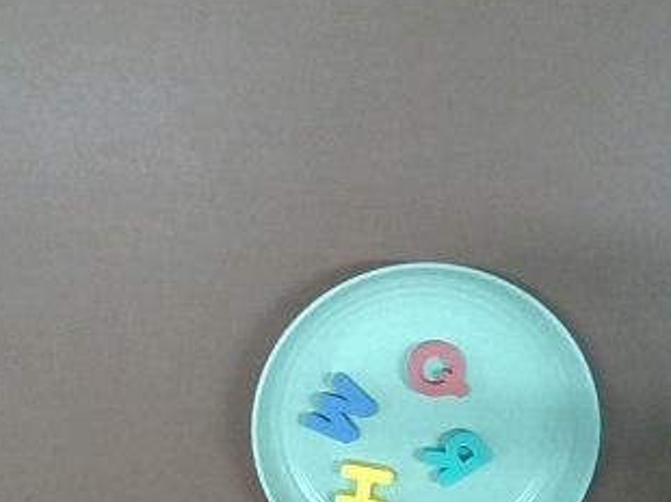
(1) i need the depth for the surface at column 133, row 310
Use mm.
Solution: roughly 511 millimeters
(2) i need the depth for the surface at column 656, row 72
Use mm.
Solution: roughly 500 millimeters
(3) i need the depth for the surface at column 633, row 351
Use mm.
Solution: roughly 512 millimeters
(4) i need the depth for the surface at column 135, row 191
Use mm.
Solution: roughly 505 millimeters
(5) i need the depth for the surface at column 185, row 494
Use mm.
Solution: roughly 521 millimeters
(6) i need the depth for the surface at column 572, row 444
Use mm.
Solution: roughly 499 millimeters
